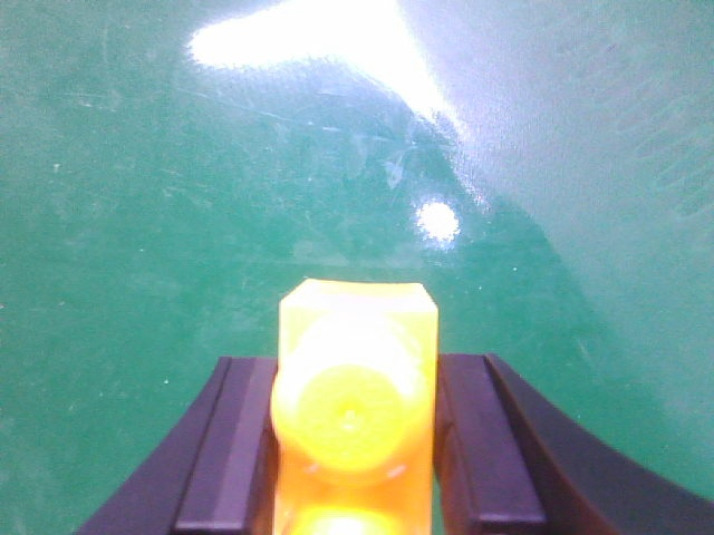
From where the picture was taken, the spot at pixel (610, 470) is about 73 mm away.
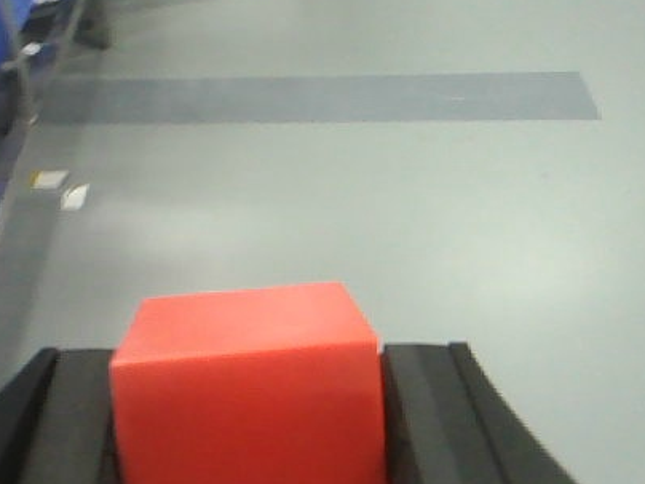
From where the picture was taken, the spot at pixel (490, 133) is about 1842 mm away.
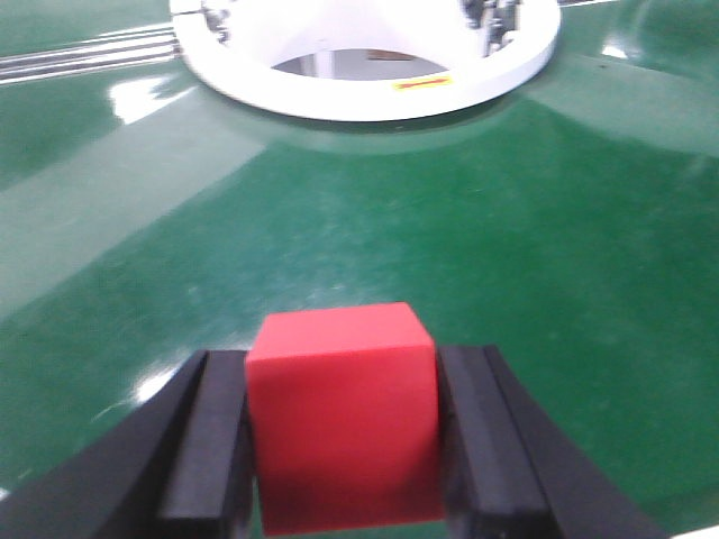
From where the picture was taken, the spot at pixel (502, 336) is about 454 mm away.
